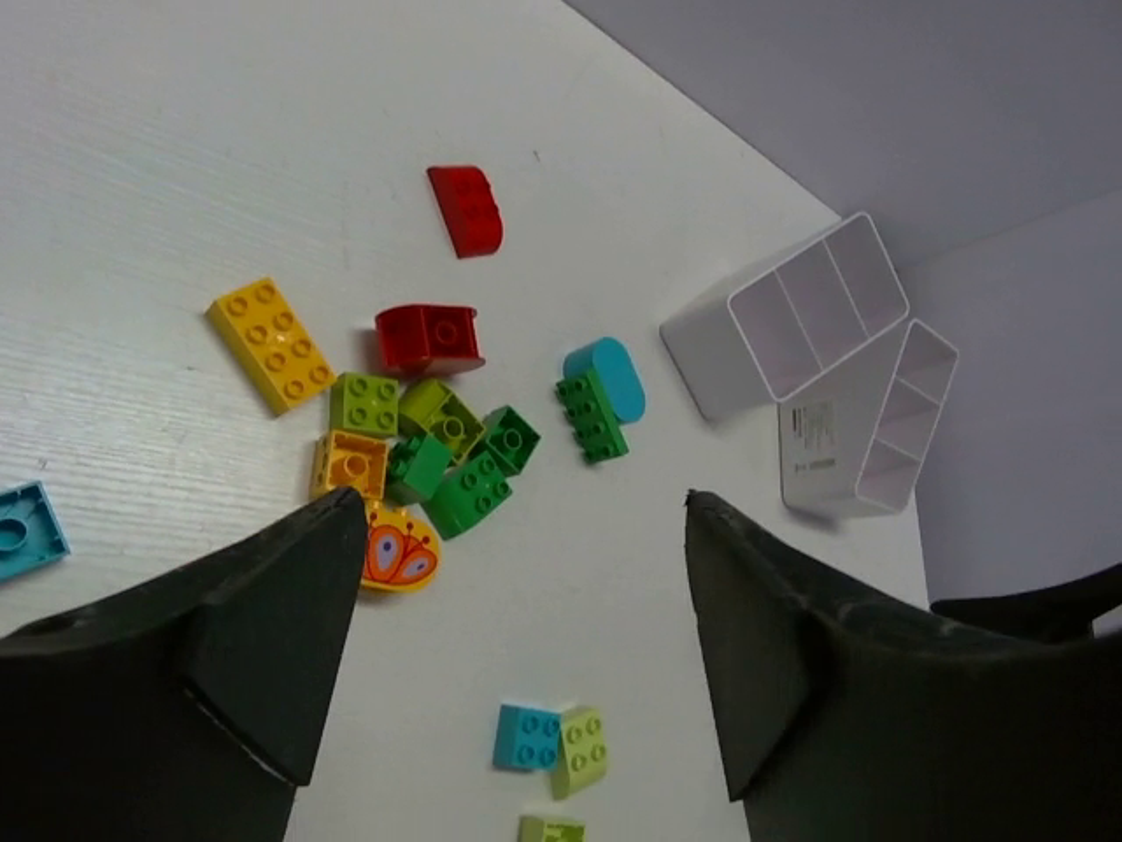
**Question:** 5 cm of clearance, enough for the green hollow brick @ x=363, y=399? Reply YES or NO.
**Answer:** YES

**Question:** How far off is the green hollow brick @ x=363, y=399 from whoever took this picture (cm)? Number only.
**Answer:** 37

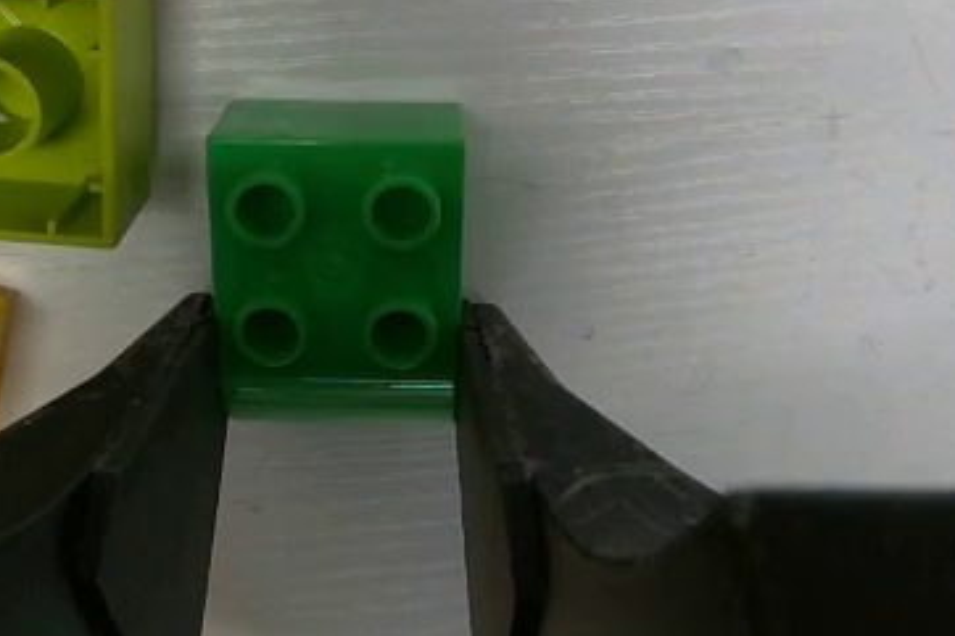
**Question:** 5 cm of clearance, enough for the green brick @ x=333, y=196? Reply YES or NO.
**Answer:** YES

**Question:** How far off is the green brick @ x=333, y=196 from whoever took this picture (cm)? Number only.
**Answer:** 13

